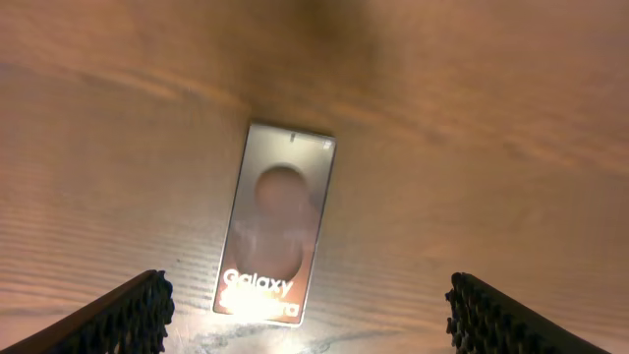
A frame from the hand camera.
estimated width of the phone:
2.9 inches
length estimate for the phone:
6.4 inches
